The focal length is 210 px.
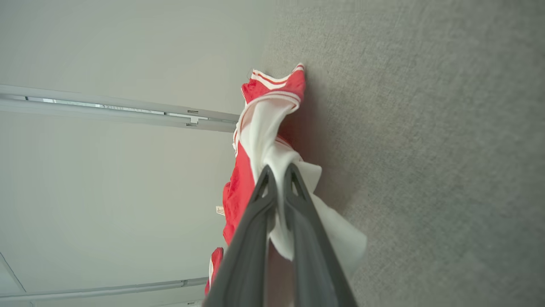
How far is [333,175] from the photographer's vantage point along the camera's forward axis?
0.163 m

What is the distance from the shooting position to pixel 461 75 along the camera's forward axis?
91mm

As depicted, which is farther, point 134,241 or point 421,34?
point 134,241

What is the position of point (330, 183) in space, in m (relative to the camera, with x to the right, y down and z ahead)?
(0.046, 0.024, 0.166)

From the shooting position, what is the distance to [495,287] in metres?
0.080

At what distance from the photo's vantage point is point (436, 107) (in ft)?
0.329

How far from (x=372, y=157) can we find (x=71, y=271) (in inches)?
54.30

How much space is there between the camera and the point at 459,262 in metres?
0.091

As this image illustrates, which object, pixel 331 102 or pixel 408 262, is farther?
pixel 331 102

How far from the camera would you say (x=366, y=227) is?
134mm

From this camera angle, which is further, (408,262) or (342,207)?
(342,207)

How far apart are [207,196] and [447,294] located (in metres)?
0.933

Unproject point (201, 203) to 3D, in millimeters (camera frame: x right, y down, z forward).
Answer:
(-318, 229, 949)

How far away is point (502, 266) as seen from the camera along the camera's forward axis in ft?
0.255

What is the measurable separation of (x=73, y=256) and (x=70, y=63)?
2.720 feet

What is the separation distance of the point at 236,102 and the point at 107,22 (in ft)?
1.419

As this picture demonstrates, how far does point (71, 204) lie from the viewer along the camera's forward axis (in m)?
0.773

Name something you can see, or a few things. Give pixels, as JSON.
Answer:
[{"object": "white cloth", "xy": [273, 141]}]
